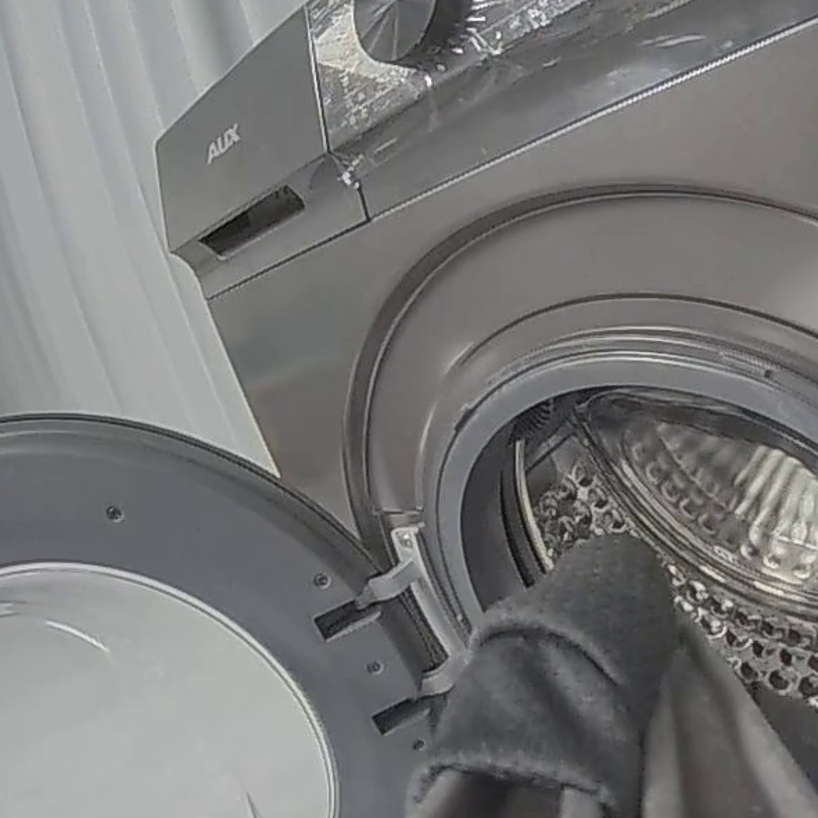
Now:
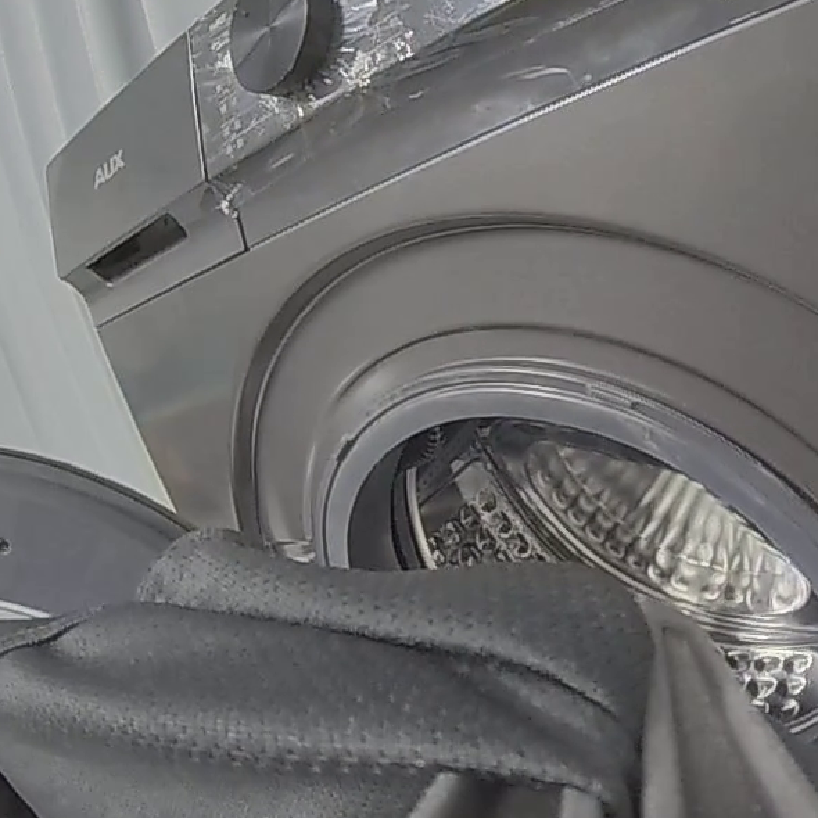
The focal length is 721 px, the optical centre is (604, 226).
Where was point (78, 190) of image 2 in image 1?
[190, 165]
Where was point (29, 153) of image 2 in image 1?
[125, 134]
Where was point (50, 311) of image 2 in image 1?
[151, 284]
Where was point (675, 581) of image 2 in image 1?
[768, 559]
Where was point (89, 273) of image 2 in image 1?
[201, 247]
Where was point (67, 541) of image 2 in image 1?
[180, 508]
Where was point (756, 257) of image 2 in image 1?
out of view
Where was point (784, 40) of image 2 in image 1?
out of view
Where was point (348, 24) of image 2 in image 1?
out of view
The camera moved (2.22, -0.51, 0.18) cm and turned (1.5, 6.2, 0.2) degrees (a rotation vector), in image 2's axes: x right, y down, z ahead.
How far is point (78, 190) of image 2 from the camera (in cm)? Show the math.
In image 1: (190, 165)
Lens distortion: too large to triangulate
Depth ≈ 40.7 cm
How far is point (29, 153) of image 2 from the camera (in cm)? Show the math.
In image 1: (125, 134)
Lens distortion: too large to triangulate
Depth ≈ 128.6 cm
